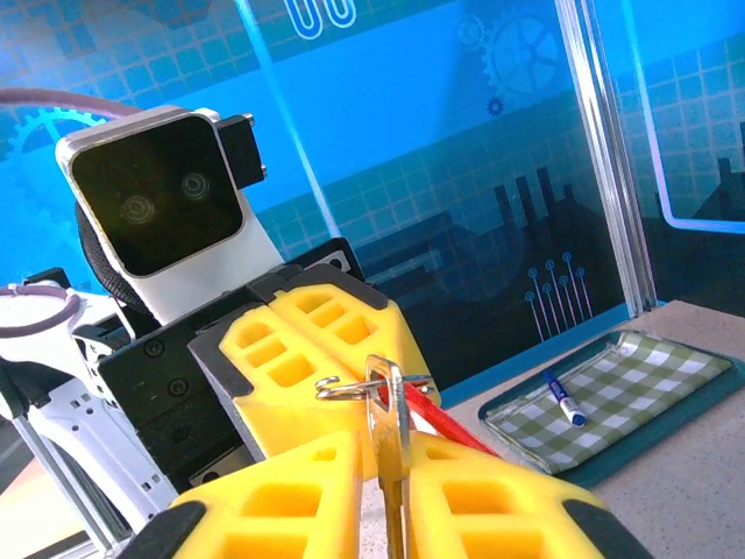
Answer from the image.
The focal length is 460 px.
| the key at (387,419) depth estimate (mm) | 78 |
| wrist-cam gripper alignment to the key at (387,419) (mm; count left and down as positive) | -1, -17 |
